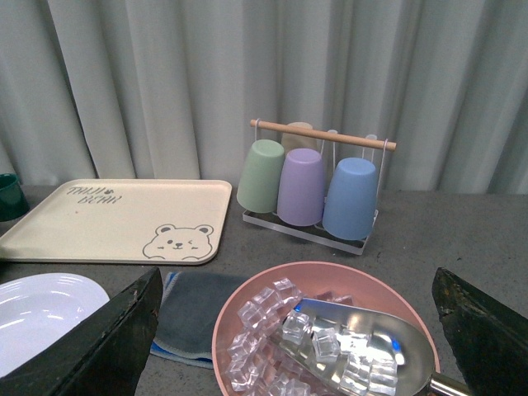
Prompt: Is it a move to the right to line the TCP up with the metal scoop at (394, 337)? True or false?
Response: true

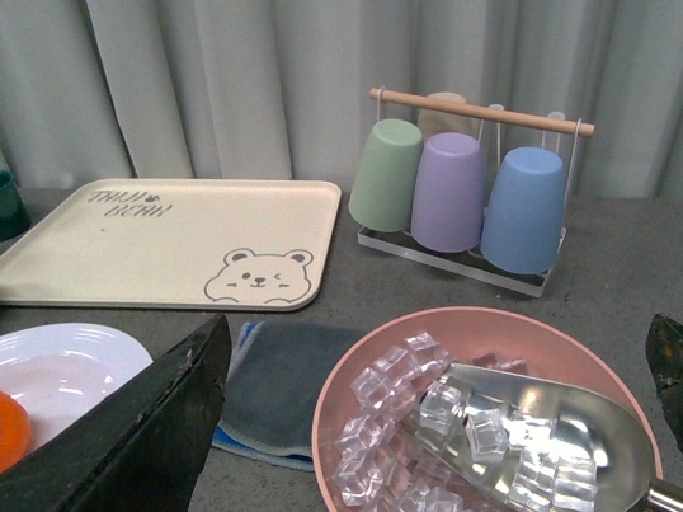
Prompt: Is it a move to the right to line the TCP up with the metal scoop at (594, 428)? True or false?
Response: true

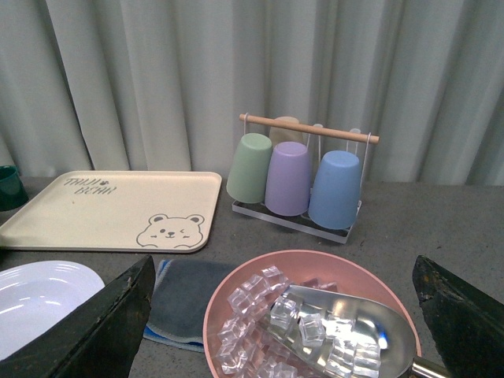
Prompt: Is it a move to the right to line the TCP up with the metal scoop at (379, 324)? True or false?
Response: true

